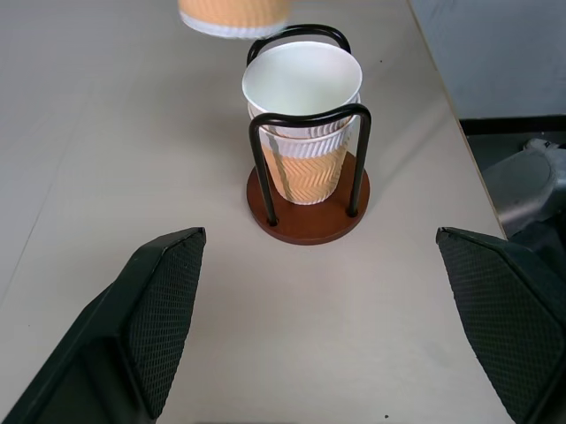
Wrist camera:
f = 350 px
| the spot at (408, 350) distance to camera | 23.4 cm |
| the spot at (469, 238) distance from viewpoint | 8.8 cm |
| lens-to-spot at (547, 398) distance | 6.2 cm |
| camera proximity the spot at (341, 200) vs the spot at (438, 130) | The spot at (341, 200) |
